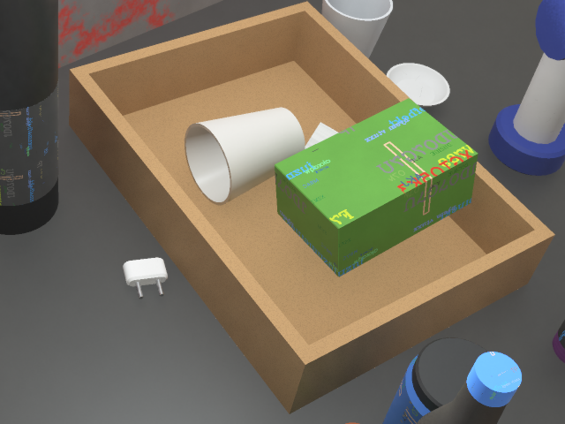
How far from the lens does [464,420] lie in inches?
24.52

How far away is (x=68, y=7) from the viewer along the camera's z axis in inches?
54.20

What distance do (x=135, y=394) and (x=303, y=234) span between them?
0.214 m

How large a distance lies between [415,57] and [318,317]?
0.440 m

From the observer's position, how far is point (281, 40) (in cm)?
111.3

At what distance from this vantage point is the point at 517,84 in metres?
1.201

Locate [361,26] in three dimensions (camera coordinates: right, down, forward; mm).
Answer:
(89, -209, 1091)

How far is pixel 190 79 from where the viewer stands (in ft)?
3.491

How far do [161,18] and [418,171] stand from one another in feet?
2.572

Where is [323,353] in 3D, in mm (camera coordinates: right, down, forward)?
(33, 114, 782)

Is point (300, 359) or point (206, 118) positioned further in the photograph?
point (206, 118)

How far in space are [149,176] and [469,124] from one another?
16.51 inches

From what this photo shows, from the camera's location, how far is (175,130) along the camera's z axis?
103.7 cm

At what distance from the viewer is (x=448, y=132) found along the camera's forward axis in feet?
2.986

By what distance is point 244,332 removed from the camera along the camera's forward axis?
84.2 centimetres

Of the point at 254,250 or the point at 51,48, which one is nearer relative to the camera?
the point at 51,48

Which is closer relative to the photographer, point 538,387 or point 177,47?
point 538,387
